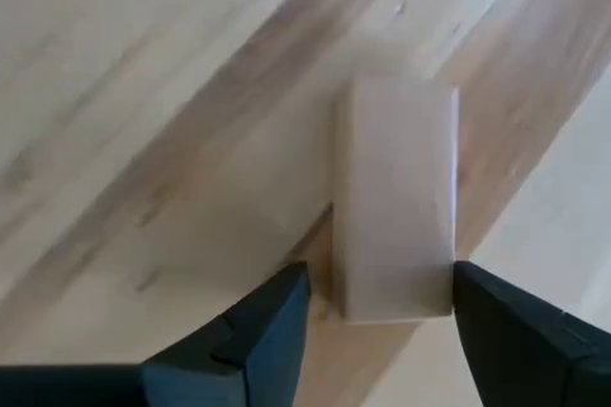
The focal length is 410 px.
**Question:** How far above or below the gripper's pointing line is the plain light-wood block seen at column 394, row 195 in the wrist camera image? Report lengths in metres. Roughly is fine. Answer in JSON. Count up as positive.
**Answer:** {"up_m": 0.02}

